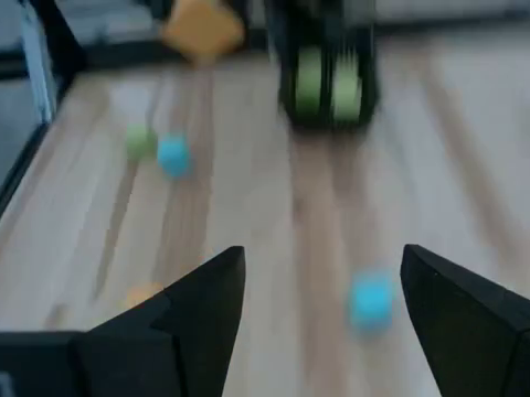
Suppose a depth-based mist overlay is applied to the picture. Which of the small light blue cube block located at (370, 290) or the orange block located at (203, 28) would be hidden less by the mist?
the orange block
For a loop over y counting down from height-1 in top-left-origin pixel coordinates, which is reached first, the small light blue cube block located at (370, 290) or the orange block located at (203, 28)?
the small light blue cube block
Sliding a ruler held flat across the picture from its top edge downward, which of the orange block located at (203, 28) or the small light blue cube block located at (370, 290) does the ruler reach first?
the orange block
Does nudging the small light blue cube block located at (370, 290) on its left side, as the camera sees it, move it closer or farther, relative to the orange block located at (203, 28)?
farther
